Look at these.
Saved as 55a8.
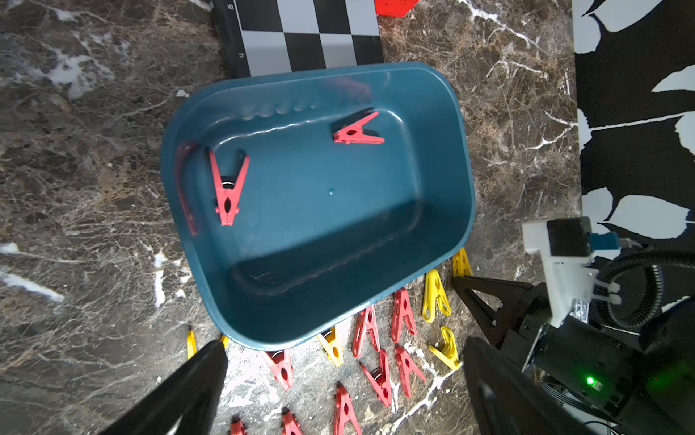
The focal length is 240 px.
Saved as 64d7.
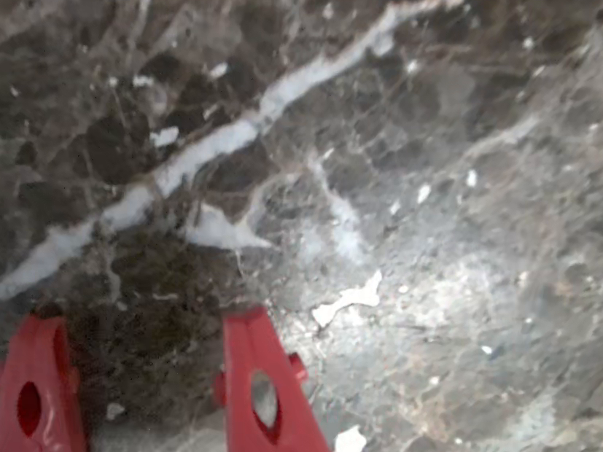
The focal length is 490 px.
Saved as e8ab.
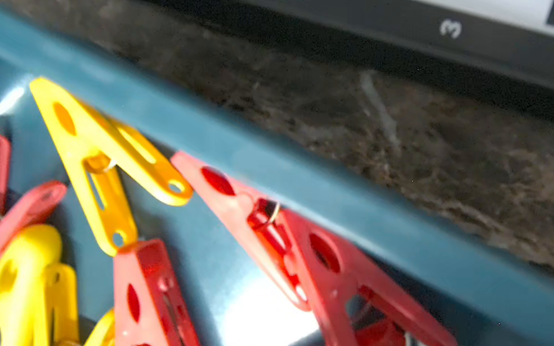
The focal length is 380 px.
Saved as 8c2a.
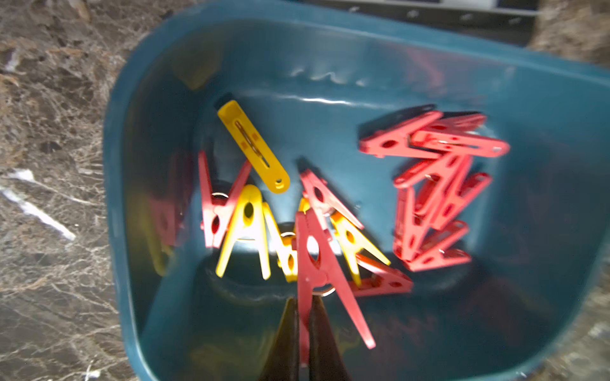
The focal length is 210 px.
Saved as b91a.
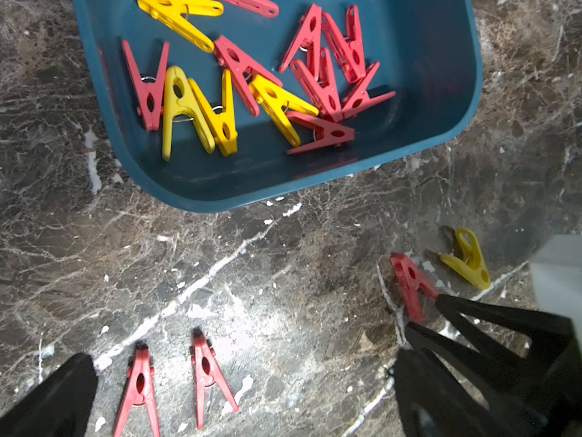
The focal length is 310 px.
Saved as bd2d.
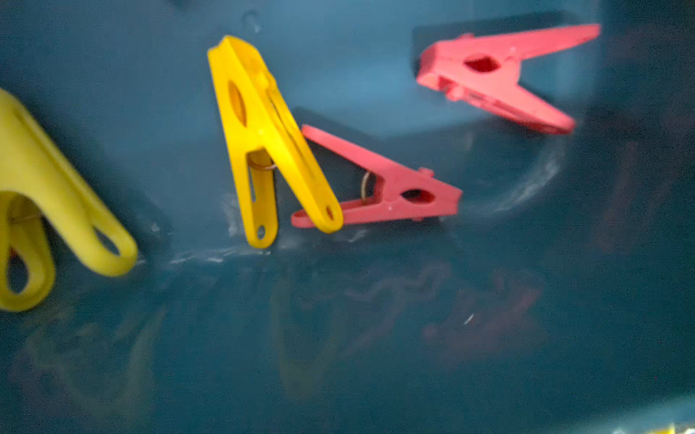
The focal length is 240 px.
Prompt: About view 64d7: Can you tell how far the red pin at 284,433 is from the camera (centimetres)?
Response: 8 cm.

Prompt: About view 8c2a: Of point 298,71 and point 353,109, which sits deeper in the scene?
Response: Point 353,109.

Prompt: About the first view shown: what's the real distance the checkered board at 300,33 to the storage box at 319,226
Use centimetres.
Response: 16 cm.

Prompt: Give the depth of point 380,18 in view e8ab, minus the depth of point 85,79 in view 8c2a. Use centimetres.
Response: -4 cm.

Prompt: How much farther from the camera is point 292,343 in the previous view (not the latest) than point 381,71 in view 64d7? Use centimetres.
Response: 14 cm.

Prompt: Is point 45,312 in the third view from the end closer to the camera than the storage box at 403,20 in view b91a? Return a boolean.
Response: True

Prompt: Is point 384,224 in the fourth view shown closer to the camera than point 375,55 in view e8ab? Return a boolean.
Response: False

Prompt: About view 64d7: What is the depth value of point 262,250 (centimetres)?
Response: 11 cm.

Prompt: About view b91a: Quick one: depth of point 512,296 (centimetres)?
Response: 35 cm.

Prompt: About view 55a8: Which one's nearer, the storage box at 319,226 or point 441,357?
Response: The storage box at 319,226.

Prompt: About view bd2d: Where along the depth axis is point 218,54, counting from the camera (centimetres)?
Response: 7 cm.

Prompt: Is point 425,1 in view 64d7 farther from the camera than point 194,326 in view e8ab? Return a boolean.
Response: False

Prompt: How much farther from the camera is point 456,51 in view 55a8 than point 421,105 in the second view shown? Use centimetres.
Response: 21 cm.

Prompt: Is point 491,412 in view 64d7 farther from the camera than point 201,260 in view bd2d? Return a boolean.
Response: True

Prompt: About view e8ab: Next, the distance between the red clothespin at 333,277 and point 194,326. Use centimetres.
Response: 6 cm.

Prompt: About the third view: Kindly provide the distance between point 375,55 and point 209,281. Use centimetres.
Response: 9 cm.

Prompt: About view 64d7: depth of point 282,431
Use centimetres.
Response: 8 cm.

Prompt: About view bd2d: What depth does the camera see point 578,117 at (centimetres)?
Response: 9 cm.

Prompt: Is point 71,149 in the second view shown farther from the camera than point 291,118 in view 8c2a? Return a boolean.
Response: False

